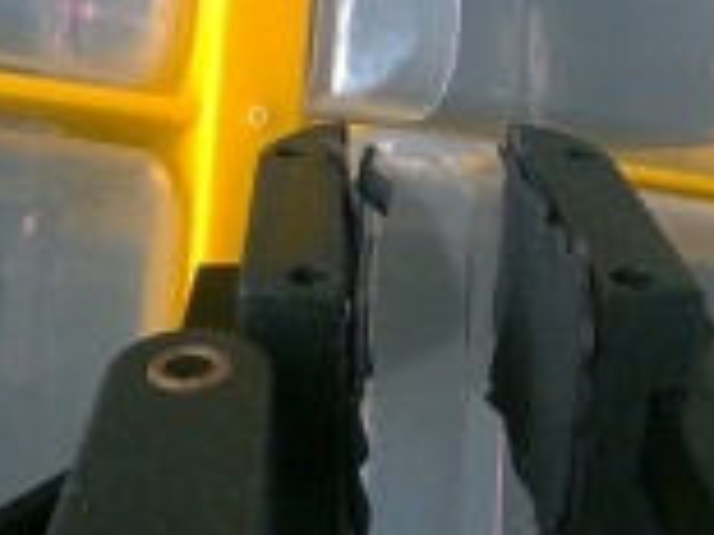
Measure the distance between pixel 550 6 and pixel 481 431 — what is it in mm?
63

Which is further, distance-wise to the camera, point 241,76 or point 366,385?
point 241,76

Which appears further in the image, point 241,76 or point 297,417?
point 241,76

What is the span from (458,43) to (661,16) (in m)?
0.044

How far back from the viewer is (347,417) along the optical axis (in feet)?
0.265

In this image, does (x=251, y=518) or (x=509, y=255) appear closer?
(x=251, y=518)

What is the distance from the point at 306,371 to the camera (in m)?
0.077

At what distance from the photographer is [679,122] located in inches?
5.72

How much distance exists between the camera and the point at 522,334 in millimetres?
89

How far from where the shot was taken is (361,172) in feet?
0.305

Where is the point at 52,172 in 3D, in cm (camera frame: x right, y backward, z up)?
(-3.2, -10.5, 1.0)

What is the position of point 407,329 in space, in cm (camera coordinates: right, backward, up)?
(0.5, -9.2, -0.5)

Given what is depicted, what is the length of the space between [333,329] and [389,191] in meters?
0.021

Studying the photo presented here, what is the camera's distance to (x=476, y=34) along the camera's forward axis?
0.113m

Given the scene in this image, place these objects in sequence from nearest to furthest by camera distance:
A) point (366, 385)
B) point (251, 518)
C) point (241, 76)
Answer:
1. point (251, 518)
2. point (366, 385)
3. point (241, 76)

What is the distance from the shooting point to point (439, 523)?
0.307 feet

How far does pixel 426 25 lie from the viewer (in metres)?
0.114

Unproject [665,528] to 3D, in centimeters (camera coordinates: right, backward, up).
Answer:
(2.3, -7.6, -1.9)

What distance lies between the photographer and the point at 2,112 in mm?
103

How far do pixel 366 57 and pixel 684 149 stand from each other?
0.057 metres

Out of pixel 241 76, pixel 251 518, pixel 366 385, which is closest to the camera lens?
pixel 251 518
